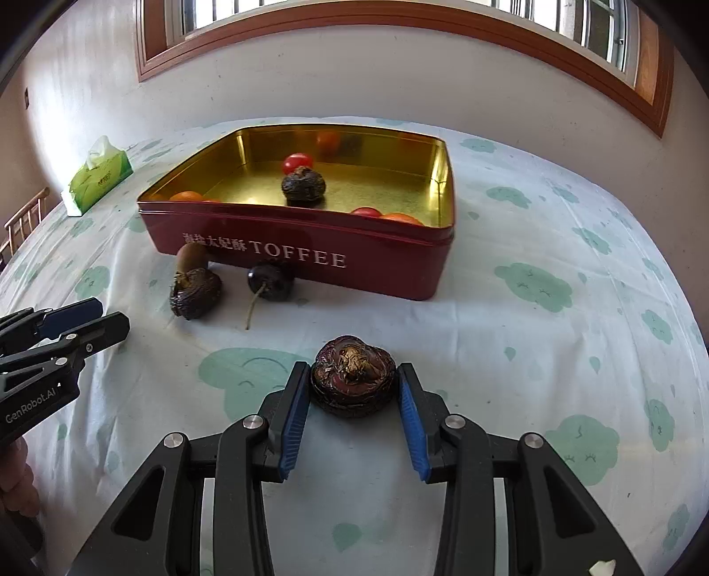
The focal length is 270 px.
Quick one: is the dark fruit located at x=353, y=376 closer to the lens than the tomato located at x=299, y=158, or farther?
Closer.

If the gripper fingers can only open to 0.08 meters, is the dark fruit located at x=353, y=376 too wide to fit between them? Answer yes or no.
No.

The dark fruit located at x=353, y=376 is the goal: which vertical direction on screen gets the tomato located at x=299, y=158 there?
Down.

